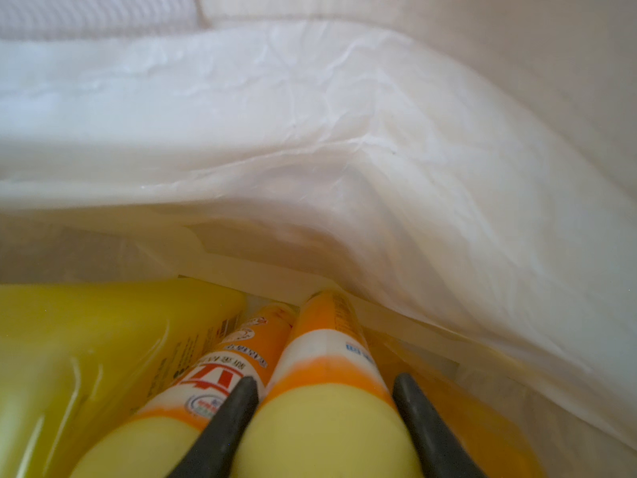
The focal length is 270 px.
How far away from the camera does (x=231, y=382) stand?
109 mm

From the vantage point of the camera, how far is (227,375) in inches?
4.42

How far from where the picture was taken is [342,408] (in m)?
0.07

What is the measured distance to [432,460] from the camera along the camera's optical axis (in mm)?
64

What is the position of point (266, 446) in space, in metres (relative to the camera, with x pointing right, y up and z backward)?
(-0.012, -0.044, -0.062)

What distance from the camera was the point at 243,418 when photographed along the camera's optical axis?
0.08 metres

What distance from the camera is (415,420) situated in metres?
0.07

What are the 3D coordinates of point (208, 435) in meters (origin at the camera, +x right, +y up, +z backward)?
(-0.027, -0.045, -0.067)

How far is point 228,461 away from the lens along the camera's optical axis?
66 millimetres

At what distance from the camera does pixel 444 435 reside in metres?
0.07

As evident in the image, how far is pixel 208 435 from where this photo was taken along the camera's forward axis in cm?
6.7

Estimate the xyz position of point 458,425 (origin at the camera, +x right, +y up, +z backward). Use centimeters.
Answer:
(10.3, -12.7, -19.3)

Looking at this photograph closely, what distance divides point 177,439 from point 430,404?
75 millimetres

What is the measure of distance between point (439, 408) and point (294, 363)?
184 millimetres
